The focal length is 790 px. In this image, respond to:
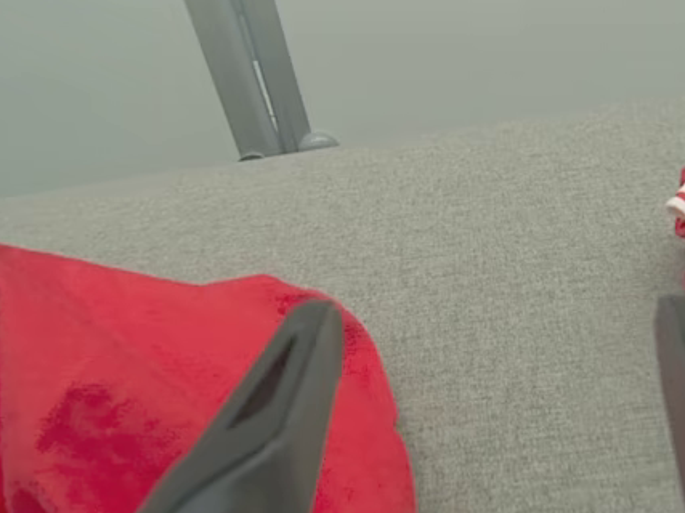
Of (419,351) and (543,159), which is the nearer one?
(419,351)

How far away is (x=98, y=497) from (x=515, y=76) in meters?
0.627

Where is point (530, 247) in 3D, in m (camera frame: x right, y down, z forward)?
(0.073, -0.003, 0.299)

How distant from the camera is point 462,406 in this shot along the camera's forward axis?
237 millimetres

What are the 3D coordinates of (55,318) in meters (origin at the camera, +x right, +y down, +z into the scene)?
(-0.064, 0.014, 0.190)

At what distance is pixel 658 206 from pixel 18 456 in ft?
0.799

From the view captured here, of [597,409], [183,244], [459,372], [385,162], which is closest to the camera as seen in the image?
[597,409]

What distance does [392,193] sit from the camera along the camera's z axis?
36.4 cm

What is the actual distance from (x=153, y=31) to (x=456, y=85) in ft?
0.893

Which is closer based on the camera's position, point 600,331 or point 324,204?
point 600,331

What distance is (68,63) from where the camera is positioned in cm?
75.0

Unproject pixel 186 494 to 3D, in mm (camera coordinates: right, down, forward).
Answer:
(-15, 23, 79)

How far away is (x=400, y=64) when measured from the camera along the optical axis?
730mm

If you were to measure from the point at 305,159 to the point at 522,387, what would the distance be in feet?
0.739

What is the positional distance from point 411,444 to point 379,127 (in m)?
0.567

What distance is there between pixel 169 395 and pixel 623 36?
0.624 metres

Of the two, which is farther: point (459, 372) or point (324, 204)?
point (324, 204)

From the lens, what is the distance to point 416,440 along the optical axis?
0.757ft

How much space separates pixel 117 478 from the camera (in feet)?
0.563

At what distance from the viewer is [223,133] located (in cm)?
77.4

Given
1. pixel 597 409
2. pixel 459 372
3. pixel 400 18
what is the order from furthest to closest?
pixel 400 18
pixel 459 372
pixel 597 409

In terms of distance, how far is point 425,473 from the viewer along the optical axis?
22.0cm

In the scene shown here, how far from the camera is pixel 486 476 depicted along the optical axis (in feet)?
0.701
